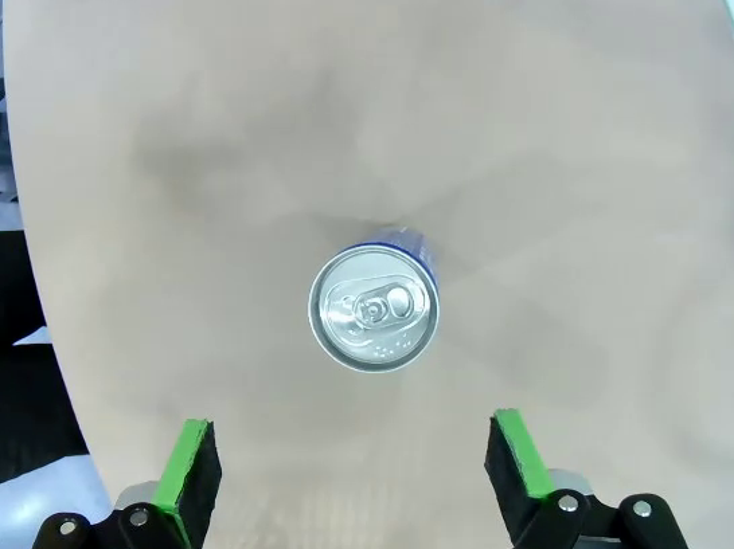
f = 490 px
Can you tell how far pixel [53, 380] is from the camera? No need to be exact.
It's 24 inches away.
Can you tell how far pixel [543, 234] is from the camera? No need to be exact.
It's 12 inches away.
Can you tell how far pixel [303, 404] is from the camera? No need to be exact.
It's 13 inches away.
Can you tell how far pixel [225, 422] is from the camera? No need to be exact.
It's 14 inches away.
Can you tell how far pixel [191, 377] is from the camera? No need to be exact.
It's 14 inches away.
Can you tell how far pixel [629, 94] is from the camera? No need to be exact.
It's 11 inches away.
